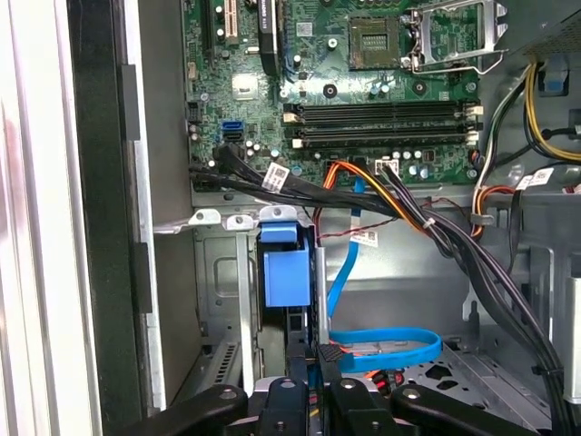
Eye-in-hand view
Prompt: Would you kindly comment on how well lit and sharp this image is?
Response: The image is well lit and mostly clear, with a very bright strip along the left edge.

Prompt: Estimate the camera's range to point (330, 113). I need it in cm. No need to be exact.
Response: 30 cm

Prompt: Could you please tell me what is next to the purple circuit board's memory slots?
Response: The circuit board is actually green.

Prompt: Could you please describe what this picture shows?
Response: It shows the inside of an open desktop computer case, with a circuit board at the top, bundled cables crossing the middle, and a black gripper reaching in from the bottom.

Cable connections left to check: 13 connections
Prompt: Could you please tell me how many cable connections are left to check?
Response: 13 connections

